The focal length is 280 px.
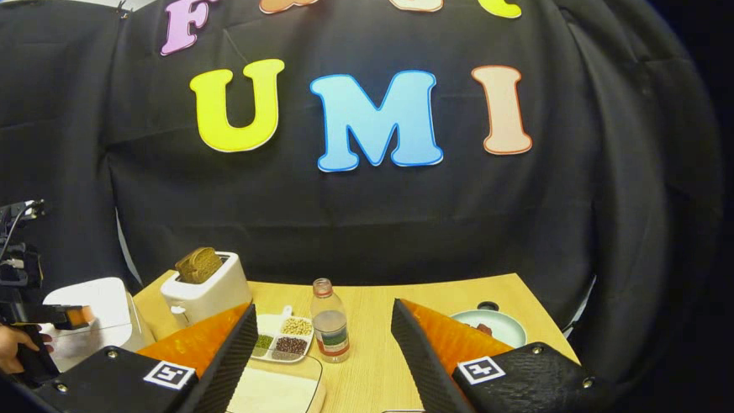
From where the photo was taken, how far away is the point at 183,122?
0.696 m

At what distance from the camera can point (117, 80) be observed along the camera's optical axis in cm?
55.6

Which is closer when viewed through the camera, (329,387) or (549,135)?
(329,387)

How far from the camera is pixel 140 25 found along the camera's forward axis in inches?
20.12

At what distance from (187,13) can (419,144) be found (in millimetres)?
985

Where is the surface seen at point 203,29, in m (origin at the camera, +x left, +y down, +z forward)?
(0.535, -0.696, 0.615)

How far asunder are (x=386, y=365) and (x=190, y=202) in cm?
81.0

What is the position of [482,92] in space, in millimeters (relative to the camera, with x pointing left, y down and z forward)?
(-363, -377, 702)

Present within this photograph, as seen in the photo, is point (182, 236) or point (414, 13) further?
point (182, 236)

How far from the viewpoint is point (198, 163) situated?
743mm

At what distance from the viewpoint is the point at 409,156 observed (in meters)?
0.758

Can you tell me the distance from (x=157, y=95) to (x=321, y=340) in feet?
3.136

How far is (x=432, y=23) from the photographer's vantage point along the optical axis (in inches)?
25.79

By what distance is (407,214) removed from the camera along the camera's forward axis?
0.789 meters

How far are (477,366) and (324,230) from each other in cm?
75.3

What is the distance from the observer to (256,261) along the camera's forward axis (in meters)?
0.834

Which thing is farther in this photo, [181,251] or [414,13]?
[181,251]

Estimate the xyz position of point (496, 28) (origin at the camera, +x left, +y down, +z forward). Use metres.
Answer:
(-0.474, -0.651, 0.642)

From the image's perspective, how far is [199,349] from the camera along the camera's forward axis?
0.260ft

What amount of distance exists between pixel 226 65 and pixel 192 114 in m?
0.220

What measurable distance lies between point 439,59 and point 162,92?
91.1 cm
